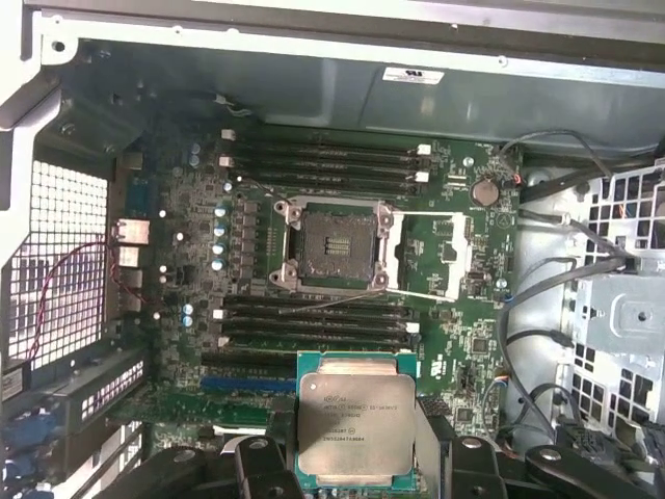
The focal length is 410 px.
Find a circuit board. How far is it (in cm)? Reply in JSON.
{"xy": [264, 212], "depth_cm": 32.7}
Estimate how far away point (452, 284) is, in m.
0.329
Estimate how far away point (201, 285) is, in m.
0.327
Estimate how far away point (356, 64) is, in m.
0.207
